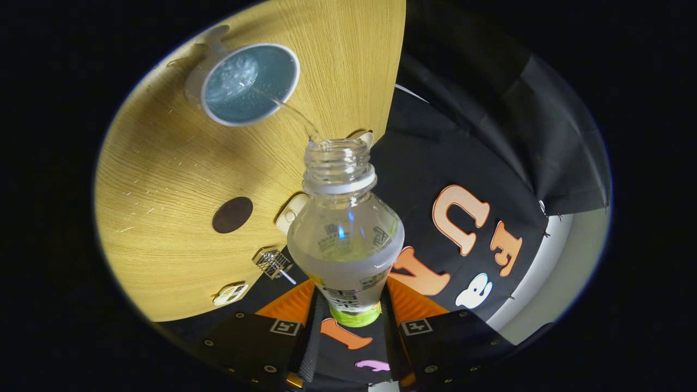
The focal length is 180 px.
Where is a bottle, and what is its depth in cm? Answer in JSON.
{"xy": [345, 234], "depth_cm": 7.5}
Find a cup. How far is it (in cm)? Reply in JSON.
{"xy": [251, 84], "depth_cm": 12.0}
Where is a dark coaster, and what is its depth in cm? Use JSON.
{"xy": [232, 214], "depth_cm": 28.2}
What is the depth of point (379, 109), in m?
0.539
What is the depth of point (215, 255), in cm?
28.9
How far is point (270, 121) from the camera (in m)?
0.218
